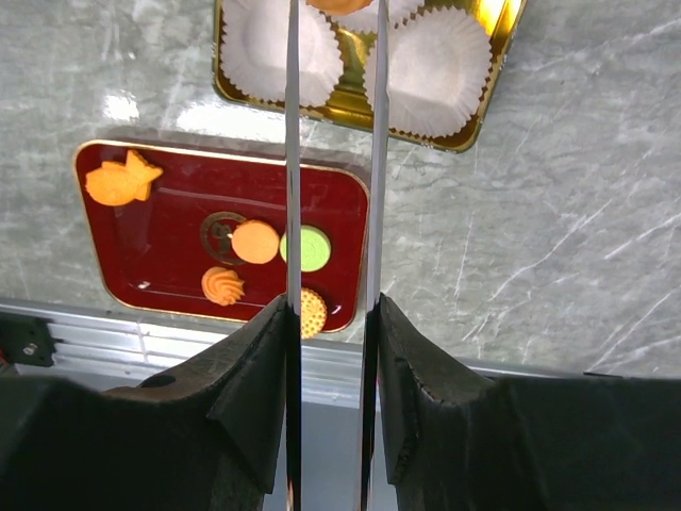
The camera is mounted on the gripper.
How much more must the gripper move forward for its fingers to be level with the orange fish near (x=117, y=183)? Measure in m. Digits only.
0.176
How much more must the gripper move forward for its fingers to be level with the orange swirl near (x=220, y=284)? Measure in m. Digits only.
0.145
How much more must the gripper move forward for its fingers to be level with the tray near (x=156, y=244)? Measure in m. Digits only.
0.170
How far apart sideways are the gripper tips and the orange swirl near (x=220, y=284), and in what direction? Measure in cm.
left by 11.5
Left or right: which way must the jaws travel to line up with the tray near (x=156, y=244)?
left
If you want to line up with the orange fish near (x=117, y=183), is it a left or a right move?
left
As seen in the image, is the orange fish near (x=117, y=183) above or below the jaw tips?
above
